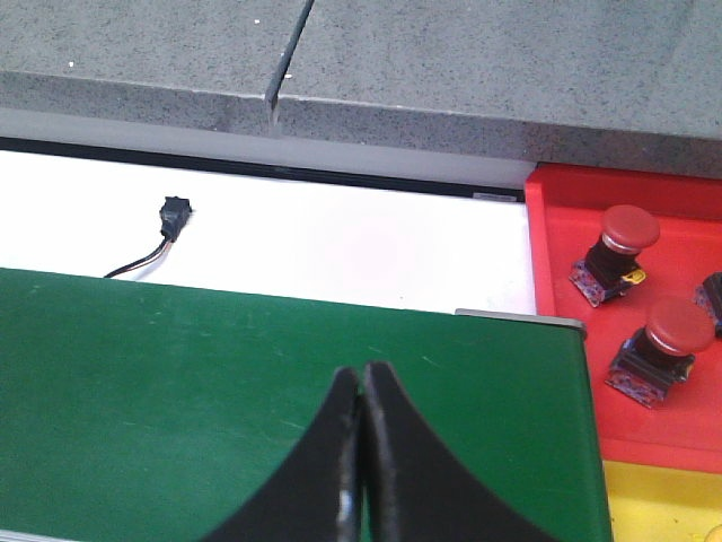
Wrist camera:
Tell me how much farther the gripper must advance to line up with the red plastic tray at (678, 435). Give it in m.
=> approx. 0.20 m
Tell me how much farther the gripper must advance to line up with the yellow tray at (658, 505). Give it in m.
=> approx. 0.17 m
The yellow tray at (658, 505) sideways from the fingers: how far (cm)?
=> right 18 cm
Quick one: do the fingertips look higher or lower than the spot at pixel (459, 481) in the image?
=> higher
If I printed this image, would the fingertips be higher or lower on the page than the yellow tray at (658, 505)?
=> higher
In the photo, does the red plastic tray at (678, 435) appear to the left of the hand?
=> nope
